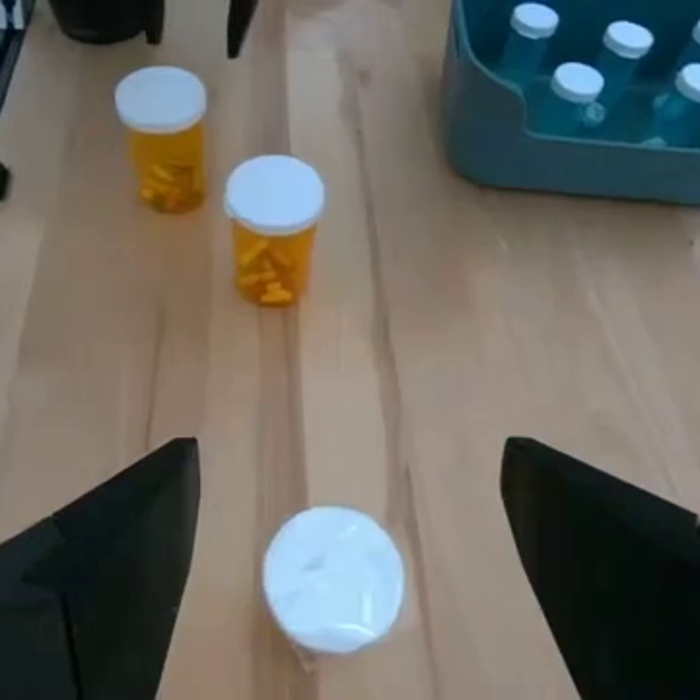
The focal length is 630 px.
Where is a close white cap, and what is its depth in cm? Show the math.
Location: (335, 576)
Opposite edges: (333, 508), (333, 652)
Size in the image = 652 - 508 = 144 px
Physical size ≈ 4.3 cm
Depth = focal length × physical size / size in the image = 630 × 4.3 / 144 = 18.8 cm
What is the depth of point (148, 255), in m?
0.345
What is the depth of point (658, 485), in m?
0.290
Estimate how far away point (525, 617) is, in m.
0.257
